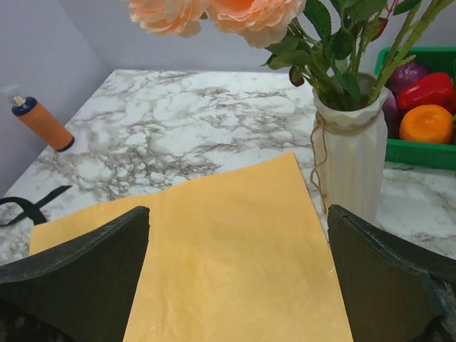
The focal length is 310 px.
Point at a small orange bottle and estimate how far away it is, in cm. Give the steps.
Position in the image: (28, 108)
Edges: (28, 126), (45, 108)
Size in the image = sqrt((45 - 28)^2 + (126 - 108)^2) = 25 px
Real size: about 5.4 cm
Depth = focal length * real size / size in the image = 310 * 5.4 / 25 = 67.0 cm
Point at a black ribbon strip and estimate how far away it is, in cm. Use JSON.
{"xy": [31, 212], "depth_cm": 65.9}
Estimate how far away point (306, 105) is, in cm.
64.6
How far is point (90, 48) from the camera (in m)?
0.91
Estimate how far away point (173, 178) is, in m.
0.62
